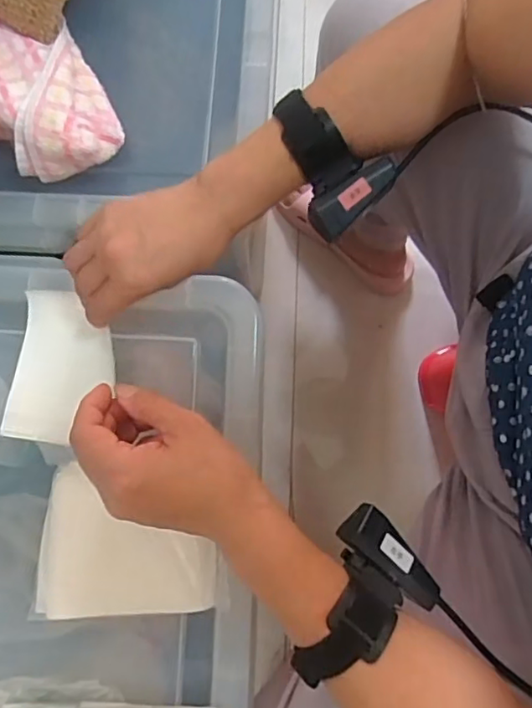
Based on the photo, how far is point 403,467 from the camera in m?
0.842

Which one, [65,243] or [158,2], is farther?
[158,2]

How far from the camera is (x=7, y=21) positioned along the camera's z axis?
463mm

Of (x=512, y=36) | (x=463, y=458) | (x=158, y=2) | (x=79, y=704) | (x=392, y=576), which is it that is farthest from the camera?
(x=158, y=2)

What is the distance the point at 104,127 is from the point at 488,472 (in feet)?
1.442

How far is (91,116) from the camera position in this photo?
456 millimetres

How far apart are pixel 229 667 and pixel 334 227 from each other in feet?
1.096

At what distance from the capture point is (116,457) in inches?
13.08

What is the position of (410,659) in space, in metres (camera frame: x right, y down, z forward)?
(0.085, 0.174, 0.338)

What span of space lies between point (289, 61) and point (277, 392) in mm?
592

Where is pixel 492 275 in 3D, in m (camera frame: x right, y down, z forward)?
(0.203, -0.072, 0.484)

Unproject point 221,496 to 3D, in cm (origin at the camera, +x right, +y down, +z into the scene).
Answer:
(-2.5, 8.1, 33.7)

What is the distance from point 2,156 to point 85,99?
0.293 ft

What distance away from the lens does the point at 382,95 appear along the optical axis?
354mm

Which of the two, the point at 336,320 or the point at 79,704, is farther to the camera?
the point at 336,320

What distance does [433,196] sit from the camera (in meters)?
0.484

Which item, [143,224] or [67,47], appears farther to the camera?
[67,47]

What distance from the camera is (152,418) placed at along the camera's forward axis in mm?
354

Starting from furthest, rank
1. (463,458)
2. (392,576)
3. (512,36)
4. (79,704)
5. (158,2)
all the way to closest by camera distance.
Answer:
(158,2)
(463,458)
(79,704)
(392,576)
(512,36)

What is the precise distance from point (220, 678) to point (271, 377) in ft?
1.583

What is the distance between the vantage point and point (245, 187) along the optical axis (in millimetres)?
372

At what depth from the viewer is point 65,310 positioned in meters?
0.459

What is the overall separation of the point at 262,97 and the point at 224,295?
7.67 inches
